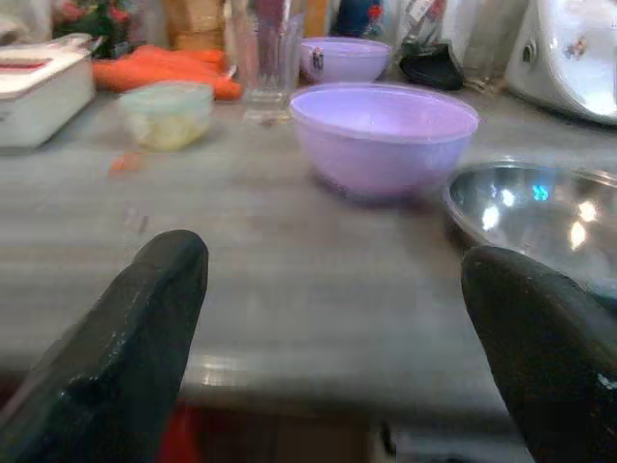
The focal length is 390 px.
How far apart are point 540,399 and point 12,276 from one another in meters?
0.256

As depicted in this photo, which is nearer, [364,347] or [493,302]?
[493,302]

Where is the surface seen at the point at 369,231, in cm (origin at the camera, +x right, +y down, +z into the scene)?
(4.0, 0.1, 26.9)

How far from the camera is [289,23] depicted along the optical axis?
40.3 cm

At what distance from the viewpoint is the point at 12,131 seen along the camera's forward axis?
0.327m

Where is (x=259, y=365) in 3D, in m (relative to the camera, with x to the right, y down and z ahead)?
(-0.023, 0.061, 0.177)

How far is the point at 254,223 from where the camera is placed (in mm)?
274

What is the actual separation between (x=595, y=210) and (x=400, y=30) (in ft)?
1.683

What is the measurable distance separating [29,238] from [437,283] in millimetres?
254

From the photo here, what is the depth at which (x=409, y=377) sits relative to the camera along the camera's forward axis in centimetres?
17.5

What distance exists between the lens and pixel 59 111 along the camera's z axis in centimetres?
37.8

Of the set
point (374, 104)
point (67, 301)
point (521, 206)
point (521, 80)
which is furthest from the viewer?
point (521, 80)

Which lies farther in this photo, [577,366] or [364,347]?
[364,347]

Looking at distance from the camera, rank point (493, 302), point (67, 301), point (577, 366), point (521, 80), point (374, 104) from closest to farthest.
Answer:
point (577, 366) < point (493, 302) < point (67, 301) < point (374, 104) < point (521, 80)

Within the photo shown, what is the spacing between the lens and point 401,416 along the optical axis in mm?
165

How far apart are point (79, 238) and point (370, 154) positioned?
0.195 metres

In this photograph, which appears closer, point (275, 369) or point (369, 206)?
point (275, 369)

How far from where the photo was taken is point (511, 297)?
0.266ft

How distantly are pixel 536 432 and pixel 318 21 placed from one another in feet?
2.167

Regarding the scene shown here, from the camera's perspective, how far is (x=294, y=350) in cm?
18.4

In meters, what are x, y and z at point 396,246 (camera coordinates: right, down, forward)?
(0.056, 0.011, 0.256)

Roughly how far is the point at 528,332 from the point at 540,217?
22.9 centimetres

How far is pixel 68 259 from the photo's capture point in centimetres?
23.2
